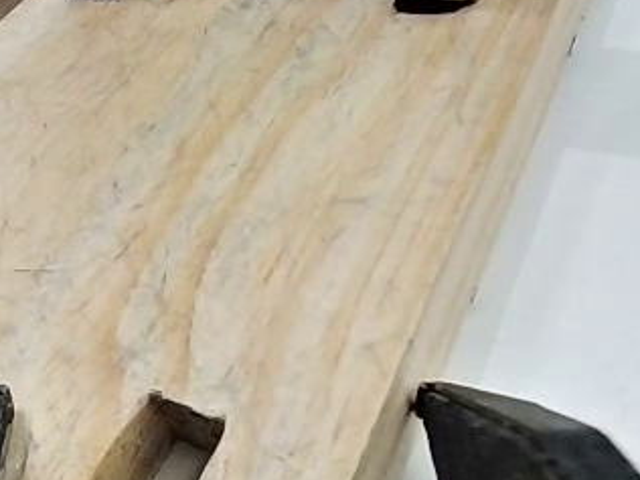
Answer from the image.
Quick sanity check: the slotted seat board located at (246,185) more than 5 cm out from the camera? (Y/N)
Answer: Y
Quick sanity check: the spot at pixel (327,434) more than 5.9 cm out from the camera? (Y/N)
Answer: Y
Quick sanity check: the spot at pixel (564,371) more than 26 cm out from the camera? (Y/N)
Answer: N
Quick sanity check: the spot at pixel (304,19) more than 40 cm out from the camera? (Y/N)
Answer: N
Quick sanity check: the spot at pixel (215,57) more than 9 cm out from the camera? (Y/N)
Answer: Y
